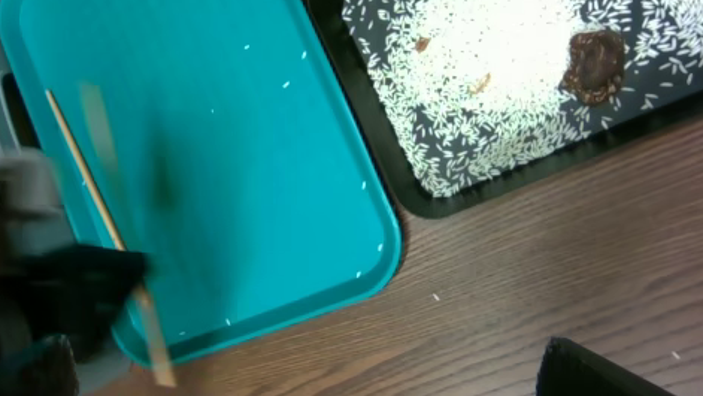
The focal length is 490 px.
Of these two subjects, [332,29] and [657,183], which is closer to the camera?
[657,183]

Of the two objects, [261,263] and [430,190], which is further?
[261,263]

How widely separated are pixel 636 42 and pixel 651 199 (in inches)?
3.77

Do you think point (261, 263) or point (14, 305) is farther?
point (261, 263)

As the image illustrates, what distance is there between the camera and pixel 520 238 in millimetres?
342

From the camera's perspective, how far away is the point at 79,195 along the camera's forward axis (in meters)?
0.451

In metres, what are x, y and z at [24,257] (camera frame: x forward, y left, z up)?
(0.251, 0.181, -0.033)

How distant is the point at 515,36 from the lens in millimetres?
323

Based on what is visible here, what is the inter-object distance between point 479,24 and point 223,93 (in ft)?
0.672

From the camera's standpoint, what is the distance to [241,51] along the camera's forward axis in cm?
38.5

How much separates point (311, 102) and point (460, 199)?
5.22 inches

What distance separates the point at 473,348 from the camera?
0.361 metres

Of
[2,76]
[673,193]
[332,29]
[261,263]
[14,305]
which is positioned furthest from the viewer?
[2,76]

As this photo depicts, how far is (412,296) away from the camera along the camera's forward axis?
0.370 meters

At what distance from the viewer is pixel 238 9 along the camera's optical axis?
382 mm

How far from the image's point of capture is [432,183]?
352 millimetres

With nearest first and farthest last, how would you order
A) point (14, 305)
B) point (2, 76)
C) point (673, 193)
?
1. point (14, 305)
2. point (673, 193)
3. point (2, 76)

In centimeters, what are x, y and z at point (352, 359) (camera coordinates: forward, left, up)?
(39.2, 0.0, -12.9)

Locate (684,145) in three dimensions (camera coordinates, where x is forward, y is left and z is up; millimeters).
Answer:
(307, -197, 31)

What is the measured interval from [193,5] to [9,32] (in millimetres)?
219

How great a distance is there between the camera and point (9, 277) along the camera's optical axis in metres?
0.245

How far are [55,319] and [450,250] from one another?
25.6 cm

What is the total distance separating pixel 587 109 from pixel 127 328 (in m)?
0.427
